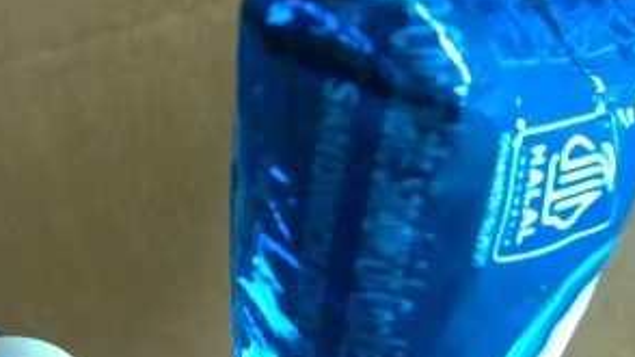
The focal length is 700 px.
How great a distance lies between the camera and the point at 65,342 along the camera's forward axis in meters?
0.242

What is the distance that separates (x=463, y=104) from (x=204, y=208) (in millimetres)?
163

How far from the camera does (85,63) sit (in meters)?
0.208

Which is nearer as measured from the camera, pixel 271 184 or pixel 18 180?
pixel 271 184

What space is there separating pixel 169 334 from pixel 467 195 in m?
0.188

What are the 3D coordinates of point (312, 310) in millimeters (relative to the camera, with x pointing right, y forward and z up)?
(0, 61, -11)

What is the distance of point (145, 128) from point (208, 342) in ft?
0.228

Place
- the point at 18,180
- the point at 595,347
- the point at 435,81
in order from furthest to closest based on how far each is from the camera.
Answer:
1. the point at 18,180
2. the point at 595,347
3. the point at 435,81

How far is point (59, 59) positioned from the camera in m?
0.211

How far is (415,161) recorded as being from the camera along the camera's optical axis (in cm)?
5.3

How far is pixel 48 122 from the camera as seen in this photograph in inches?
8.59

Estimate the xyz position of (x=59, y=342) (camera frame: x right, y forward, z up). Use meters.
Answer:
(-0.088, 0.242, -0.056)

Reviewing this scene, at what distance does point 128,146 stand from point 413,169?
0.555 feet

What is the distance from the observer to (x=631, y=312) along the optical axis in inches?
6.77

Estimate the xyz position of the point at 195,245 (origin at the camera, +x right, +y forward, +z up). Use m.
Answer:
(-0.036, 0.213, -0.020)

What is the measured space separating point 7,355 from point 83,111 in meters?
0.090

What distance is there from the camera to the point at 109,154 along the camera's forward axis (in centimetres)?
21.4

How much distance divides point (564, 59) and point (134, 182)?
0.175 metres

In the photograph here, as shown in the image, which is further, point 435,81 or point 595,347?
point 595,347

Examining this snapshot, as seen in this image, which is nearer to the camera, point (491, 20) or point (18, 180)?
point (491, 20)

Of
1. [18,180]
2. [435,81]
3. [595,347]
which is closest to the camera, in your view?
[435,81]

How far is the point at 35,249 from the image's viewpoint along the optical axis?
0.234 m

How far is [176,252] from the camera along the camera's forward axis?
21.6 centimetres
